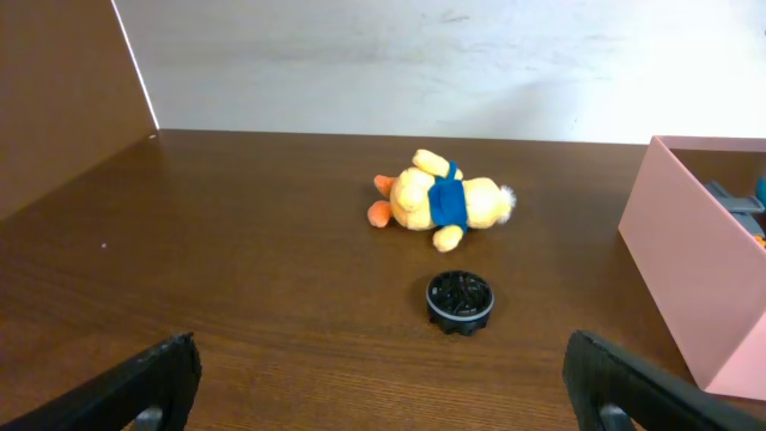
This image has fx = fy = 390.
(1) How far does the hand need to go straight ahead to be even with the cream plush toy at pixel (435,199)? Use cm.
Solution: 27.7
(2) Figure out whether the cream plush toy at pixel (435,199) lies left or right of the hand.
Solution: right
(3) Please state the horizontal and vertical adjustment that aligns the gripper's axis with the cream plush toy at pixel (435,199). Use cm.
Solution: right by 4.9, then down by 7.9
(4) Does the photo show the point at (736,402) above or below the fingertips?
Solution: below
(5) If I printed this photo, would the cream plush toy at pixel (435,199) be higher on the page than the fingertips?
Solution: yes
